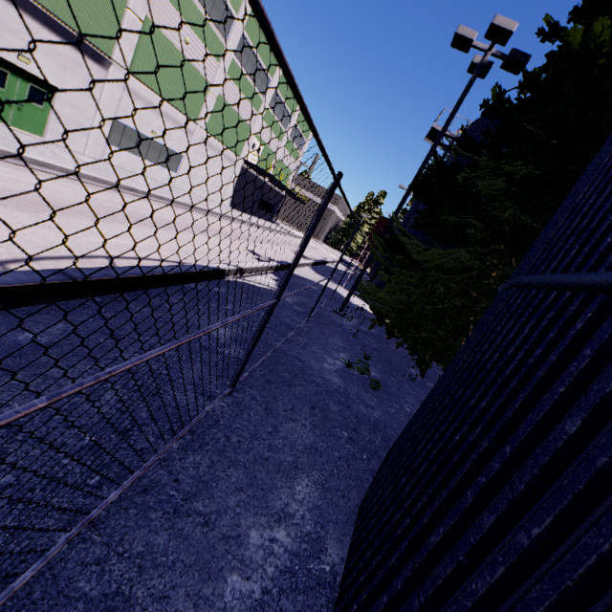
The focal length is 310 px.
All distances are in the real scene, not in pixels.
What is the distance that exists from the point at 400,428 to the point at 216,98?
91.2 feet

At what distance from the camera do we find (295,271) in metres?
18.5

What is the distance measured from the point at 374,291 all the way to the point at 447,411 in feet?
33.2

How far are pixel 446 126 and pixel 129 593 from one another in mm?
12911

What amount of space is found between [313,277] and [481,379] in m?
16.7

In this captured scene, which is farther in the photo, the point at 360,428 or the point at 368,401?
the point at 368,401

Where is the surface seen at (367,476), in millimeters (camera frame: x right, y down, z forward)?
(815, 2255, 4043)

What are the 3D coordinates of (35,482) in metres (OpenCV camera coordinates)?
(-1.95, 1.27, 2.21)

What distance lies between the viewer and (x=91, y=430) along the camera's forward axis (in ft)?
9.07

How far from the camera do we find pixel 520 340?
206cm

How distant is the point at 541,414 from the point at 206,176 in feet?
102

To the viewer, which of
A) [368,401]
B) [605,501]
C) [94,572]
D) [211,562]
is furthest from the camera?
[368,401]

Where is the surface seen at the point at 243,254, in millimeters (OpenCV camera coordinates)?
(-2893, -2363, 14133)

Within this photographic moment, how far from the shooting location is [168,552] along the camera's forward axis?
2215 mm

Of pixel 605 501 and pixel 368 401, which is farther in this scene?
pixel 368 401

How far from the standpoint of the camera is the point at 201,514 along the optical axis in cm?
256

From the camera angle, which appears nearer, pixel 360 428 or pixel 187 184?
pixel 360 428

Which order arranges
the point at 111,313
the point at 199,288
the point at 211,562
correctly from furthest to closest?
the point at 199,288 → the point at 111,313 → the point at 211,562

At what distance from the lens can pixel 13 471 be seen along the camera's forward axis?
220cm

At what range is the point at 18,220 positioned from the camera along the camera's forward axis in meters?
6.14

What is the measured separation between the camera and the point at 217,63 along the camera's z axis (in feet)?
73.9

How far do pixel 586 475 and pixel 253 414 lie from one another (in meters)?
3.50

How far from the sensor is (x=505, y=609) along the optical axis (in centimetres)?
113
